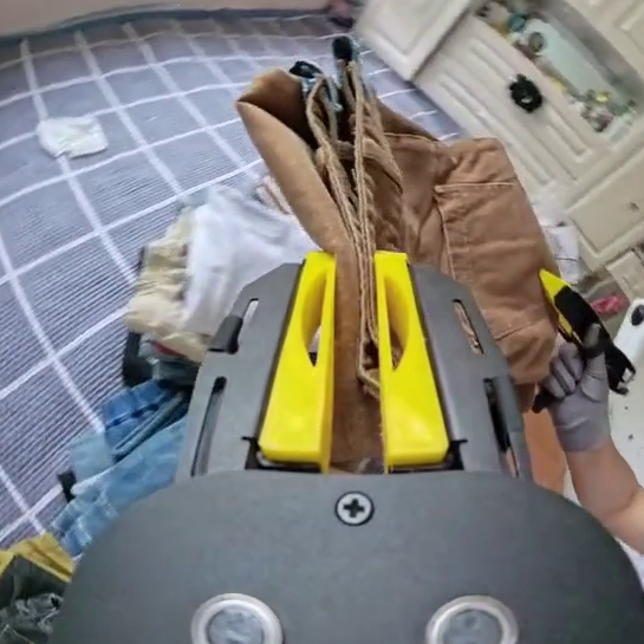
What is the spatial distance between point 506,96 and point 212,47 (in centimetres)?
197.1

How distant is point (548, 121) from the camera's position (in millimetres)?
1647

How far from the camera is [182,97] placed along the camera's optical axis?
1.168 metres

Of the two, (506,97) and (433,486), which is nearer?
(433,486)

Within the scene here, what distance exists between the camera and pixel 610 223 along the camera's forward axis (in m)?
1.779

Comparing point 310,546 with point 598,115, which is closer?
point 310,546

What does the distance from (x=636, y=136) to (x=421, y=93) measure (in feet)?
5.425

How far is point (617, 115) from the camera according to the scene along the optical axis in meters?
1.413

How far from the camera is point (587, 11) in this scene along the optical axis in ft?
3.247

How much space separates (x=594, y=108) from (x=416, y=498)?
2.793m

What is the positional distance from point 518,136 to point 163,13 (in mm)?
2486

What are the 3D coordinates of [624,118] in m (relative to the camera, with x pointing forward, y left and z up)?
(1.371, -2.096, 1.304)

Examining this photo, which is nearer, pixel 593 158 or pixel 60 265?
pixel 60 265

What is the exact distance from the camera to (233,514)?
0.177 feet

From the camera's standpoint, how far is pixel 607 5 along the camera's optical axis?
88.0 centimetres

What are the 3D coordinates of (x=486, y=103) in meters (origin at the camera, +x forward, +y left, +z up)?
(1.834, -1.170, 1.532)

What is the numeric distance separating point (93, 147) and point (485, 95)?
2403 mm

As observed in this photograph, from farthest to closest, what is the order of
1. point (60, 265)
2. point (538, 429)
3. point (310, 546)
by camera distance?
point (538, 429) > point (60, 265) > point (310, 546)

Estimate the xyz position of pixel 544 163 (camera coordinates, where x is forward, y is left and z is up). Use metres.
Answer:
(1.853, -1.600, 1.084)

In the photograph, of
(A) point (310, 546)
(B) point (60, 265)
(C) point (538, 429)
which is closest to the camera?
(A) point (310, 546)

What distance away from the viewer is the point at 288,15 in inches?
70.56

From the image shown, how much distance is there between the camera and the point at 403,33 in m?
1.802

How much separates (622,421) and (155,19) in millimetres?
4471
